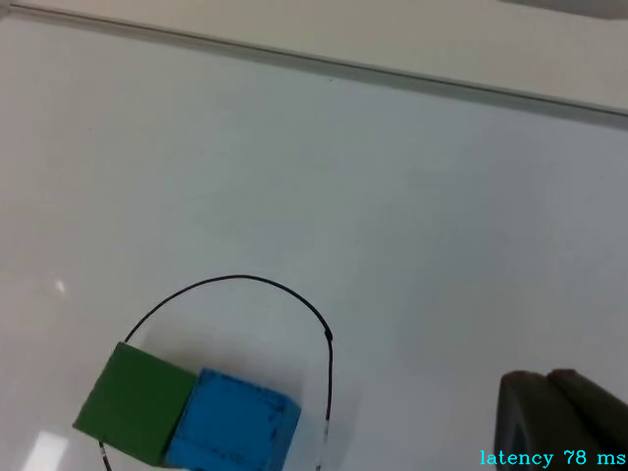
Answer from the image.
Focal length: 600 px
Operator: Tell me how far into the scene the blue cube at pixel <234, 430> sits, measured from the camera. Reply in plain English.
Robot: The blue cube at pixel <234, 430> sits about 29.6 centimetres away.
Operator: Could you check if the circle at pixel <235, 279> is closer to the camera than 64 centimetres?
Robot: yes
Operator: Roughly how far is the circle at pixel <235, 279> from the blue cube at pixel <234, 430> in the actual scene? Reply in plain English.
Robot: Approximately 11.3 centimetres.
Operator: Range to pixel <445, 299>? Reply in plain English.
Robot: Approximately 36.2 centimetres.
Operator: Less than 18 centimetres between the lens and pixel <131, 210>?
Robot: no
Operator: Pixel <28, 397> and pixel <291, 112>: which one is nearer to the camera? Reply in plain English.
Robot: Pixel <28, 397> is closest.
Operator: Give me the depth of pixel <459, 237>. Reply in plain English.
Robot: Close to 37.7 centimetres.
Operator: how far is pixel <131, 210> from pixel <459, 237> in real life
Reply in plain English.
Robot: About 22.1 centimetres.
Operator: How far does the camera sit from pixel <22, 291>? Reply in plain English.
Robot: 39.9 centimetres.
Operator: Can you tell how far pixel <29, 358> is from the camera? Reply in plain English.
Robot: Roughly 38.0 centimetres.
